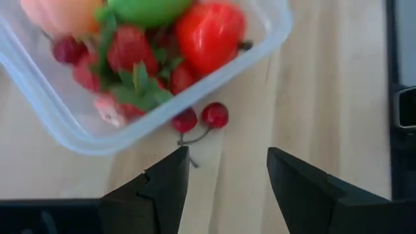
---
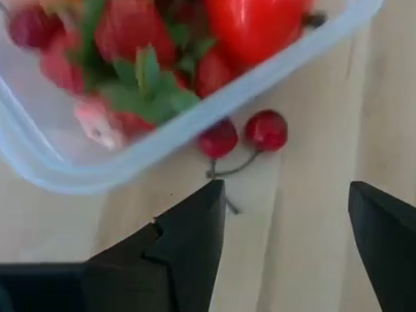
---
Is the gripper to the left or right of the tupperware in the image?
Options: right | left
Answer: right
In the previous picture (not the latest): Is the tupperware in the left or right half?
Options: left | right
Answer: left
